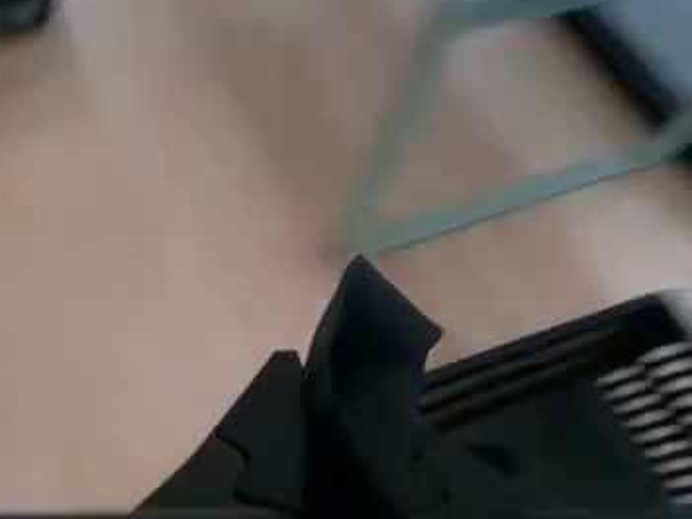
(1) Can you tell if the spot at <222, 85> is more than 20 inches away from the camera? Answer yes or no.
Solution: no
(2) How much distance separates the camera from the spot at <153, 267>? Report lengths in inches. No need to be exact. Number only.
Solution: 11
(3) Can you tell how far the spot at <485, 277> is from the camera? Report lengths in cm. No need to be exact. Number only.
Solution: 33
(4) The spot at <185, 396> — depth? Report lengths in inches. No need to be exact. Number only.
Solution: 10
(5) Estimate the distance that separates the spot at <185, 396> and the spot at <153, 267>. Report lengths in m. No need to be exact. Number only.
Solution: 0.06
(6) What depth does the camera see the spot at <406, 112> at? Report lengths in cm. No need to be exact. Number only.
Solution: 23
